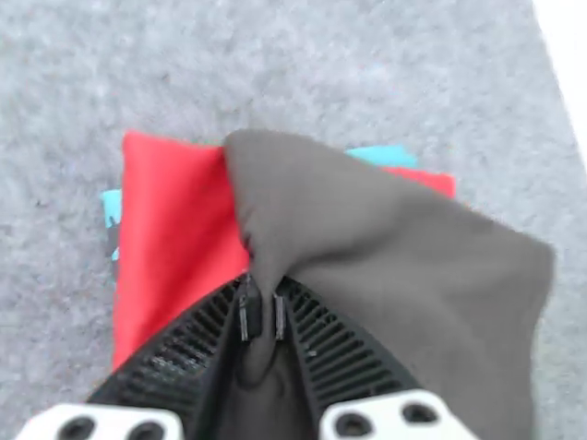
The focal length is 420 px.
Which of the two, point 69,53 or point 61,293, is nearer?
point 61,293

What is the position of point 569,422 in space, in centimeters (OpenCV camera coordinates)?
(19.8, 14.5, 30.4)

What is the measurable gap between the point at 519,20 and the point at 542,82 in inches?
2.61

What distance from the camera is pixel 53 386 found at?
0.469ft

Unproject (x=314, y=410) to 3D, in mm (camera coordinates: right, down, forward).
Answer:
(4, 36, 81)

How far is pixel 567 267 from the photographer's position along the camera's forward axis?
13.83 inches

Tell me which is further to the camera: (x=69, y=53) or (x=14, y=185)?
(x=69, y=53)

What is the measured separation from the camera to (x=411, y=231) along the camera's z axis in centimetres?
17.8

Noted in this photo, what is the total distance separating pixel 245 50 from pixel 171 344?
0.17 m

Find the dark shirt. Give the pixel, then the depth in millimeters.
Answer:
(396, 267), 174 millimeters

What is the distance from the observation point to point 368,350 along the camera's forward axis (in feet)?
0.31

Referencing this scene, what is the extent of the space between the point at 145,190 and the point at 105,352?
0.07 m

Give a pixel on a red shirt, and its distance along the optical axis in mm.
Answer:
[174,238], 139 mm

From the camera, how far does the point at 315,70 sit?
0.25m

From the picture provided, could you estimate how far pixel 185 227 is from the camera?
14.2 cm

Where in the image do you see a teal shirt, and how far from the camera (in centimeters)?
(109, 207), 15.8 centimeters

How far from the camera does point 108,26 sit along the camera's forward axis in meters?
0.18

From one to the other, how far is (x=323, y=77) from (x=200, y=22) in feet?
0.25

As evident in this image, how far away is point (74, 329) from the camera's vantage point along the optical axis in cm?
15.0

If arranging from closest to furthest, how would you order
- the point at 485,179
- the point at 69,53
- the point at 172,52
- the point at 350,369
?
the point at 350,369 < the point at 69,53 < the point at 172,52 < the point at 485,179
